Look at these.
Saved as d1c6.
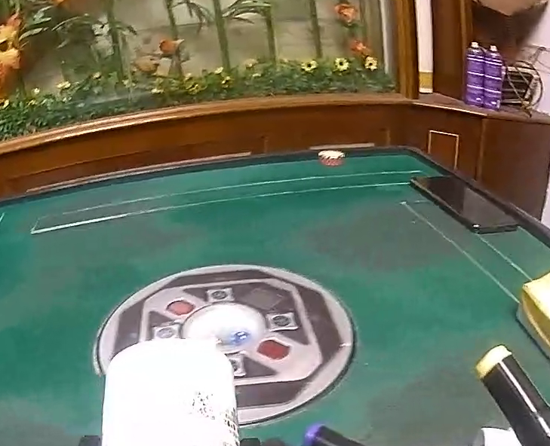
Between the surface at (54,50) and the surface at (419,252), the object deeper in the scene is the surface at (54,50).
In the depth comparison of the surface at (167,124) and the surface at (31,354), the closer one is the surface at (31,354).
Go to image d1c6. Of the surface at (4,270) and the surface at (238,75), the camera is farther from the surface at (238,75).
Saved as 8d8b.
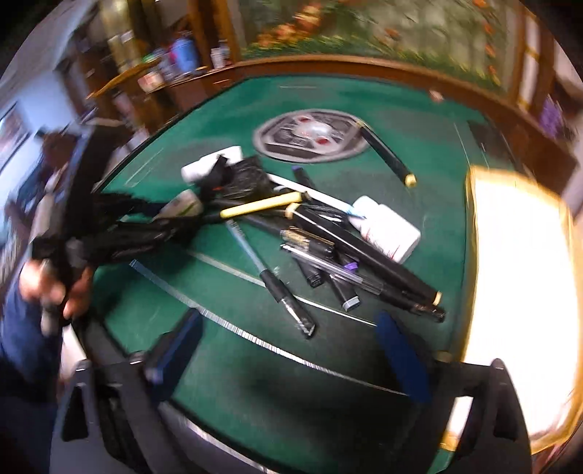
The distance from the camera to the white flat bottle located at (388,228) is 6.5 in.
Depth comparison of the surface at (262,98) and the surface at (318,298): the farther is the surface at (262,98).
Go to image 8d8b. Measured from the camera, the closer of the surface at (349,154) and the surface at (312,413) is the surface at (312,413).
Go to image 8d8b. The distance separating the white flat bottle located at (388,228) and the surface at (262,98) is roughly 19.3 in.
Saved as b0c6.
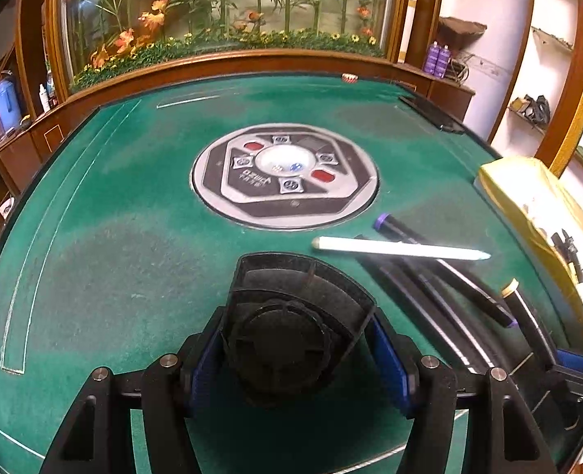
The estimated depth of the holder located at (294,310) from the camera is 3.7 in.
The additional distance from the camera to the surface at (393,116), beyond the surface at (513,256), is 7.8 in.
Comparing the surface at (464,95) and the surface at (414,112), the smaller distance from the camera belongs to the surface at (414,112).
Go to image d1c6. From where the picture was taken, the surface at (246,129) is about 53.2 in away.
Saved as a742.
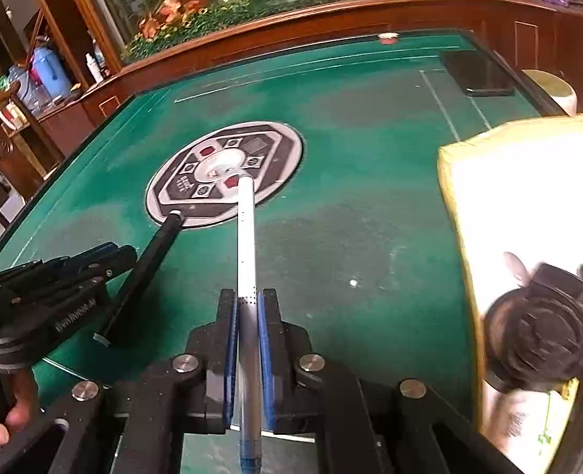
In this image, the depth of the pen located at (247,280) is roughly 5.1 in.
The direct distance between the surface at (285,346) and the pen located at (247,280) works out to 1.8 in.
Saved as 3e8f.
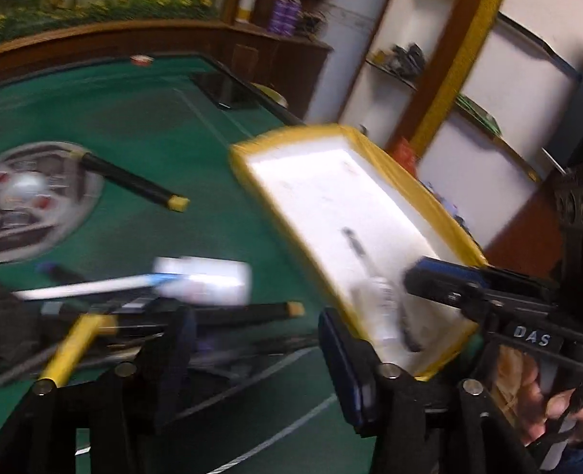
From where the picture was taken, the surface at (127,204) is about 10.0 in away.
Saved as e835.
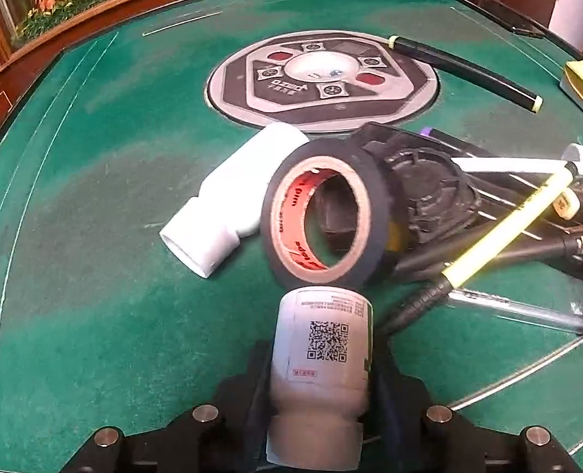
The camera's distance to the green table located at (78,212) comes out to 7.5 in.
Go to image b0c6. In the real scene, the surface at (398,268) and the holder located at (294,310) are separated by 3.8 in, point to point.
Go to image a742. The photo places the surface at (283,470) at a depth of 5.7 in.
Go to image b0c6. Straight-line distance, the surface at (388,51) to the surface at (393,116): 44.7 in.
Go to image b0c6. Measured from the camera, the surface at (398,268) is 6.3 in away.
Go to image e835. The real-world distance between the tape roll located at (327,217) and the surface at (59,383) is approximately 6.0 in.
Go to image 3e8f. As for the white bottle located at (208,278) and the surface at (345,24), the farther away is the surface at (345,24).
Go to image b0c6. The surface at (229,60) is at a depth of 36.5 in.
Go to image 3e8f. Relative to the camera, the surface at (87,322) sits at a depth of 5.5 in.
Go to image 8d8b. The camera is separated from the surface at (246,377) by 5.7 in.
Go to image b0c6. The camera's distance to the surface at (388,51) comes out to 41.8 in.
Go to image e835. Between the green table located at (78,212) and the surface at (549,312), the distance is 10.9 in.
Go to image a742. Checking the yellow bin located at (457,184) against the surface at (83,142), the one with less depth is the yellow bin located at (457,184).
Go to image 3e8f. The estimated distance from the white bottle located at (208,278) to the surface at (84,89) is 17.8 in.
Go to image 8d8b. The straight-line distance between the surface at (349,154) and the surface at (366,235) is 5.9 in.
